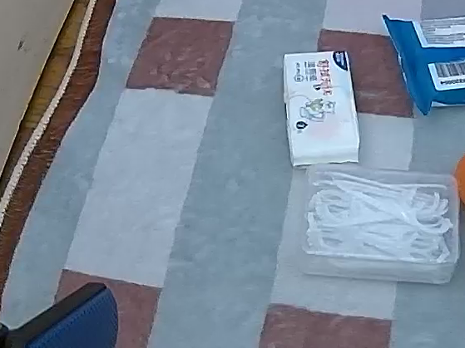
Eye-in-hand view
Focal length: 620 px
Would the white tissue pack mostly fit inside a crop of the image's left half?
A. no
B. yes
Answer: A.
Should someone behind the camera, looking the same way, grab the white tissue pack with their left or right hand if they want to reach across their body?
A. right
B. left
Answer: B.
